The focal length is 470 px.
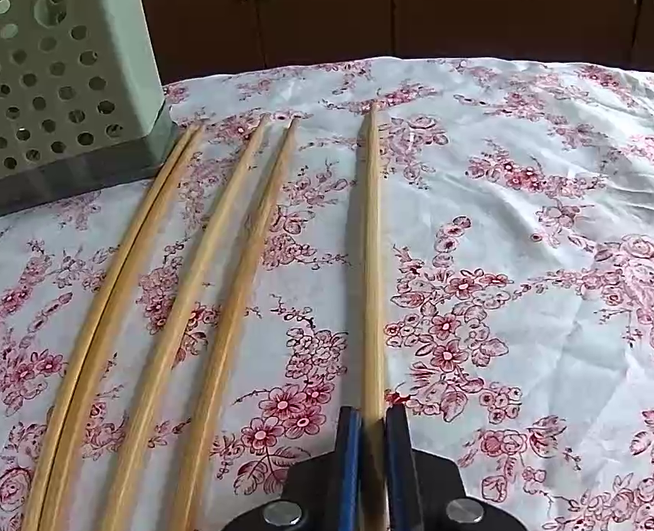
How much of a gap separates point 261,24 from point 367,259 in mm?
1296

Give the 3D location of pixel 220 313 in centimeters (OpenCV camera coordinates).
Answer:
(-3.9, 1.7, 16.7)

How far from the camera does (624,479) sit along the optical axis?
10.4 centimetres

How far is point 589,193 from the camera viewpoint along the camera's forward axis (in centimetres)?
20.0

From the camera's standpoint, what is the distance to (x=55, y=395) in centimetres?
14.9

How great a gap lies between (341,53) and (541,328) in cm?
134.1

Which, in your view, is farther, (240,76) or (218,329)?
(240,76)

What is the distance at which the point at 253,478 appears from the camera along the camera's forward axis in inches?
4.81

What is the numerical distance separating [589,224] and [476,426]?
0.11 m

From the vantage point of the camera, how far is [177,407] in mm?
142

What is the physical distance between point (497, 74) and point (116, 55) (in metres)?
0.25

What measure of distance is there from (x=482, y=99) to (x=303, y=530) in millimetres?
274

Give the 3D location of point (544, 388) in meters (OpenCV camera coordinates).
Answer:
(0.067, 0.037, 0.131)

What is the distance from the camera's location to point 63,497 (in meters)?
0.12

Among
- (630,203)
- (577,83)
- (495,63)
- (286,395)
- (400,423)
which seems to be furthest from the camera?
(495,63)

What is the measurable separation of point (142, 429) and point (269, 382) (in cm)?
4.4

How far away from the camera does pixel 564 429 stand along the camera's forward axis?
119 millimetres

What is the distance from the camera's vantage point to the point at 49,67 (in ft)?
0.63

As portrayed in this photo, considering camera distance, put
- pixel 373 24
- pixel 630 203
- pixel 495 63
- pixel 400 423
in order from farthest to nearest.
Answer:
pixel 373 24, pixel 495 63, pixel 630 203, pixel 400 423

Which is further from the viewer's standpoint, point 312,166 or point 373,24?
point 373,24

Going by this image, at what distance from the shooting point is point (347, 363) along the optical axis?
14.7cm

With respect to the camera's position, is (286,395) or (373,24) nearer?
(286,395)

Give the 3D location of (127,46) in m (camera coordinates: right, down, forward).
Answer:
(-0.099, -0.108, 0.199)
